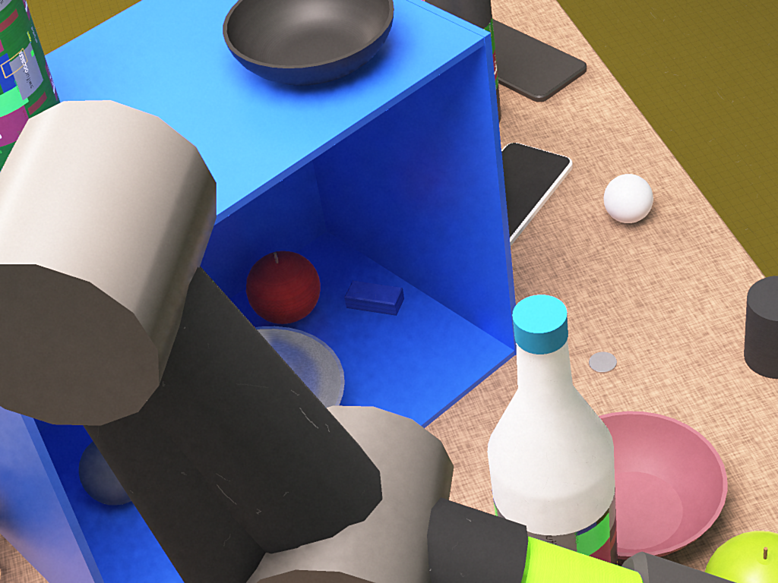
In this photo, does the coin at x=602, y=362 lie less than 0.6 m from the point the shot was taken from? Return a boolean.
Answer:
false
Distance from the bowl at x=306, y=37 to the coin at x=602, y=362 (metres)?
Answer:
about 0.37 m
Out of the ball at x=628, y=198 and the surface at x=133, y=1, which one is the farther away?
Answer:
the surface at x=133, y=1
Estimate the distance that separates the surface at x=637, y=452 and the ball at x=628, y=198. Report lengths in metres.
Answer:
about 0.27 m
